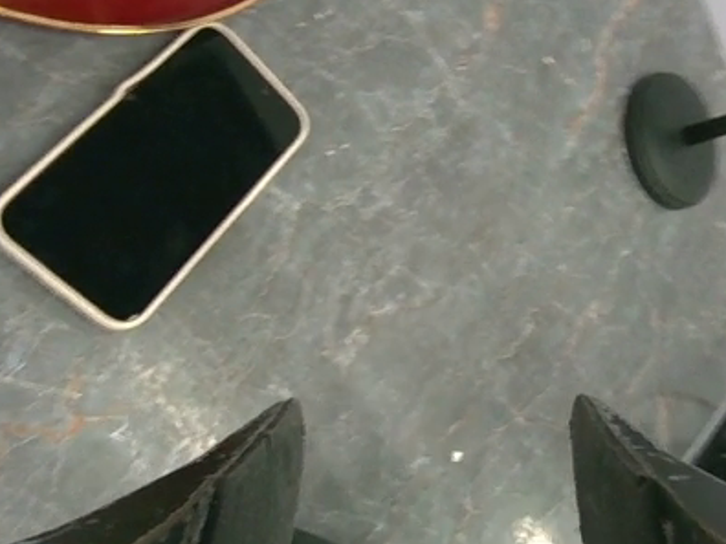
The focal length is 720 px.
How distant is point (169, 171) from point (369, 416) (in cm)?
16.6

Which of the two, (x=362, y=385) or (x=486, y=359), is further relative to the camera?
(x=486, y=359)

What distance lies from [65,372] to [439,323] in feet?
0.680

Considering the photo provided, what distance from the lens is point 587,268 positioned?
0.511 m

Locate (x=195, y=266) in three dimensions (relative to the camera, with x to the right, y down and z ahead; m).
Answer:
(-0.081, -0.002, 0.362)

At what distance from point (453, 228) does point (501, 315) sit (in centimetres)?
6.6

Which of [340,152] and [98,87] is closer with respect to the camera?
[98,87]

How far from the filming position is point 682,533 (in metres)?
0.077

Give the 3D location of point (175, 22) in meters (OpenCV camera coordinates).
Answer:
(-0.086, -0.115, 0.352)

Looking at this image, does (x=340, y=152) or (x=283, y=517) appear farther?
(x=340, y=152)

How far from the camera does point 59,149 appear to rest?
1.075ft

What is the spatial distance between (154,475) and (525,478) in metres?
0.237

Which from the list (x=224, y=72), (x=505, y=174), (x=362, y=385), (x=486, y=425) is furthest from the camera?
(x=505, y=174)

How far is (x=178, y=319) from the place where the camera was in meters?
0.355

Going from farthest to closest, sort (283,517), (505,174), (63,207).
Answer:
(505,174), (63,207), (283,517)

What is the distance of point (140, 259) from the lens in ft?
1.106

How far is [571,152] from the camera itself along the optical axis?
51.7cm

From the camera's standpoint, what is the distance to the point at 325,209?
40.4cm

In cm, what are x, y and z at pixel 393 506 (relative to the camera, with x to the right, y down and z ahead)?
(1.7, 13.4, 40.1)

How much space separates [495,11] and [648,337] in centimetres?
26.7

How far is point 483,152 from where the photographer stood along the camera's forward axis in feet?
1.546

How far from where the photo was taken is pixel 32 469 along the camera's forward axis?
0.314 metres

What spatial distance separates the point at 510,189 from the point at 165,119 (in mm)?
230
